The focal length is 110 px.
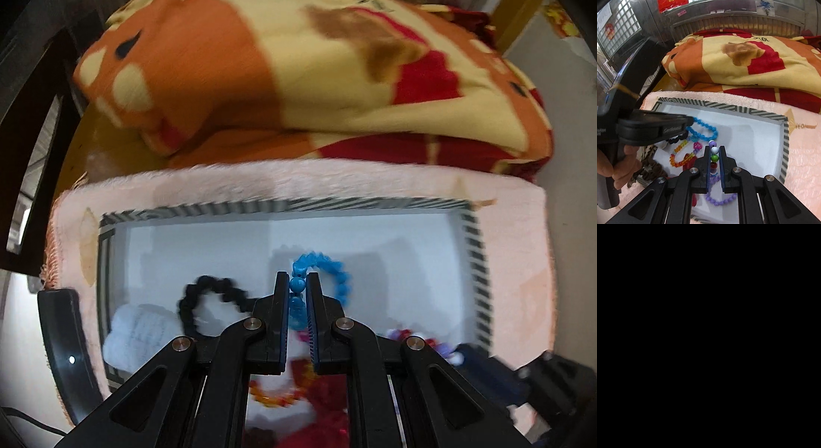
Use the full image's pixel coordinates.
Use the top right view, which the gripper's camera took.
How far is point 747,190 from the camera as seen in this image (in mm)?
48

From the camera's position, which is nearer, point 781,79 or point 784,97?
point 781,79

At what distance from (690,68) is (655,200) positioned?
0.795 feet

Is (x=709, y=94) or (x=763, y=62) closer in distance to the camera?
(x=763, y=62)

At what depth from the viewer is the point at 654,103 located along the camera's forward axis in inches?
12.67

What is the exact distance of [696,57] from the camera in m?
0.229

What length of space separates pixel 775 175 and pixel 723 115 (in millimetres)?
170

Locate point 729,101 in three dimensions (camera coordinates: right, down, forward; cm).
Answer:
(4.4, -2.4, 23.0)

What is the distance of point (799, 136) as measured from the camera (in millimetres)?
167

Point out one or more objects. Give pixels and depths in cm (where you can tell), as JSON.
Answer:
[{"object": "orange bead chain", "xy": [678, 158]}, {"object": "multicoloured bead bracelet", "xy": [714, 153]}, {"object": "pink mat", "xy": [815, 155]}, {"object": "blue bracelet", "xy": [704, 131]}, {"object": "purple bracelet", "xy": [720, 200]}, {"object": "brown hair clip", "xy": [649, 170], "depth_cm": 18.4}]

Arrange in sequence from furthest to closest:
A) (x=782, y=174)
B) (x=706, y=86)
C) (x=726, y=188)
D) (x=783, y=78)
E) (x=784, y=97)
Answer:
(x=706, y=86) > (x=784, y=97) > (x=783, y=78) > (x=782, y=174) > (x=726, y=188)

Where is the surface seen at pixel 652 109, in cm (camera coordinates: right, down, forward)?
(-15.8, -1.0, 26.7)

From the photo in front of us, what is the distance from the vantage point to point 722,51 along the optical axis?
0.735 ft

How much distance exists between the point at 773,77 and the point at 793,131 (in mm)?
127

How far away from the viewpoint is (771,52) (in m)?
0.182

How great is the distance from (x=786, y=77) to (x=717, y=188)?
0.843 ft

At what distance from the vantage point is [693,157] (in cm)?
19.4

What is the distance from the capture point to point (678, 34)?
17.24 inches
